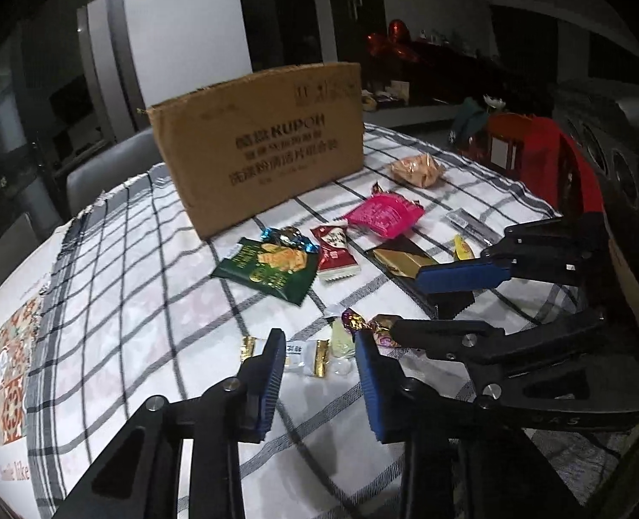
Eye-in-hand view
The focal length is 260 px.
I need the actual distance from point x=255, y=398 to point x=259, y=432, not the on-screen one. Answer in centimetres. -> 1.3 centimetres.
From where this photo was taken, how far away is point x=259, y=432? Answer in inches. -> 2.5 inches.
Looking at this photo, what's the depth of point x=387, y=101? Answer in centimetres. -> 209.1 centimetres.
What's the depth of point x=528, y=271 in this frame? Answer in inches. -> 4.4 inches.
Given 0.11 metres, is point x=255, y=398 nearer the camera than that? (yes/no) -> Yes.
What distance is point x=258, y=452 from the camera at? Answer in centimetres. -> 11.5 centimetres.
